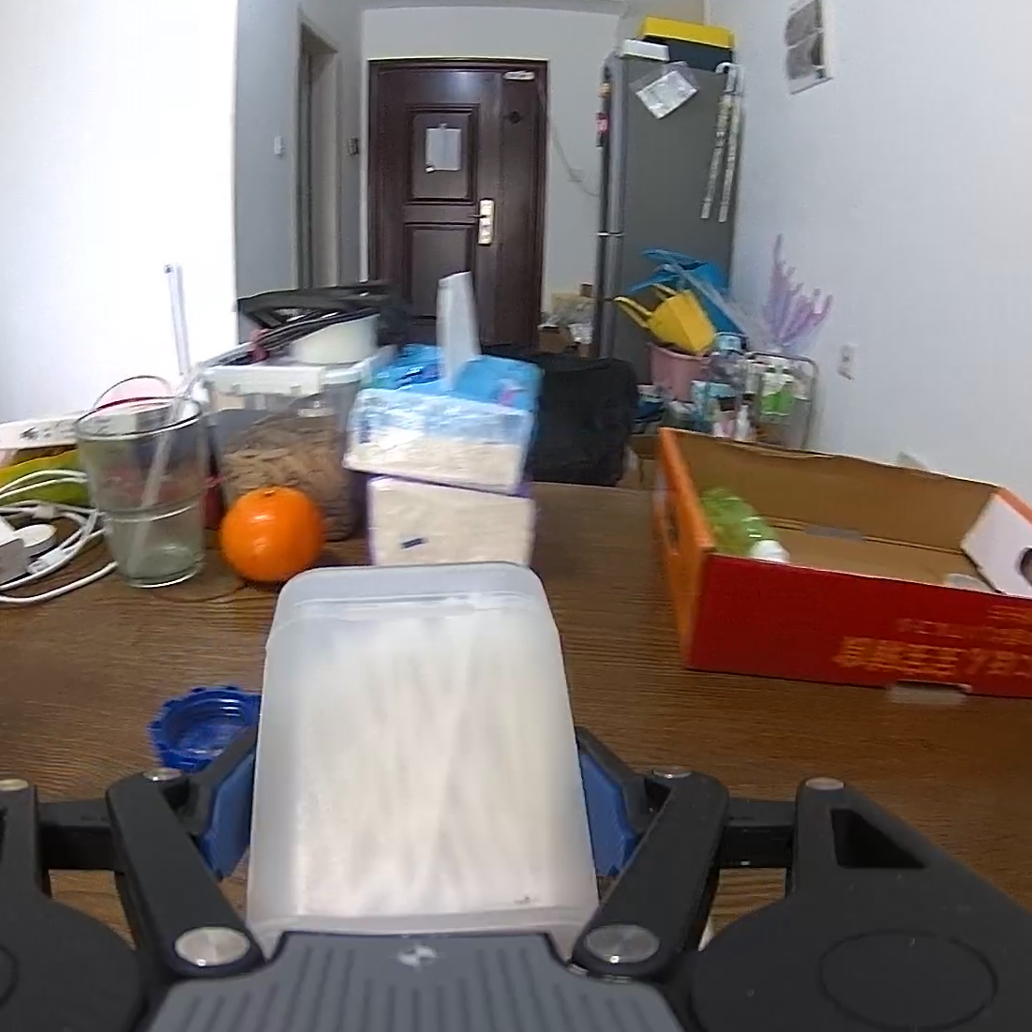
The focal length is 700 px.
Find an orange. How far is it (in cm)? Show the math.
Location: (272, 536)
Opposite edges: (224, 561), (319, 504)
Apparent size = sqrt((319 - 224)^2 + (561 - 504)^2) = 111 px
Actual size: about 6.8 cm
Distance = focal length * actual size / apparent size = 700 * 6.8 / 111 = 42.9 cm
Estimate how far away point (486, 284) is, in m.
4.379
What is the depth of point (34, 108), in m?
2.121
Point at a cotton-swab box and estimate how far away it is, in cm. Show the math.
Location: (415, 742)
Opposite edges: (255, 759), (578, 757)
Apparent size = sqrt((578 - 255)^2 + (759 - 757)^2) = 323 px
Actual size: about 5.6 cm
Distance = focal length * actual size / apparent size = 700 * 5.6 / 323 = 12.1 cm
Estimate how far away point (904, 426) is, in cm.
131.9
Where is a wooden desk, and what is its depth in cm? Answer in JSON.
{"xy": [983, 797], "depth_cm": 25.0}
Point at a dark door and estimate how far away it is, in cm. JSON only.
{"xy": [457, 189], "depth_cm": 411.3}
